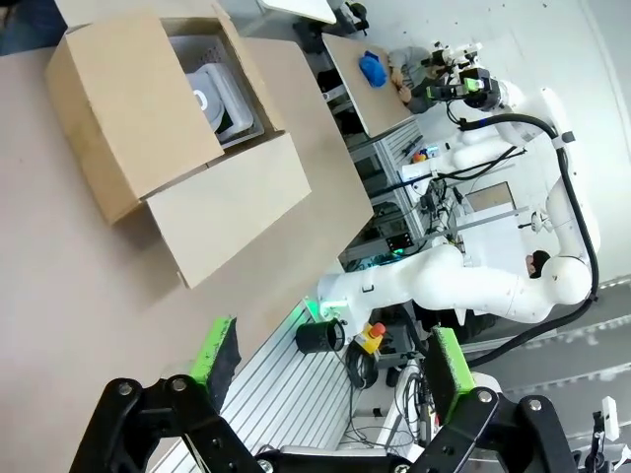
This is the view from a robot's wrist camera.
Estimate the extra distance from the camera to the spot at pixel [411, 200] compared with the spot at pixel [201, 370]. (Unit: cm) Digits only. 176.7
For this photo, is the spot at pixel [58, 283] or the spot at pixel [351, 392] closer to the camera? spot at pixel [58, 283]
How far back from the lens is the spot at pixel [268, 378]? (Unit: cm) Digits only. 79.1
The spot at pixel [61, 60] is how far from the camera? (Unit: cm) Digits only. 33.1
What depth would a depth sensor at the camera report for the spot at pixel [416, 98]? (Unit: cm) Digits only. 231.1
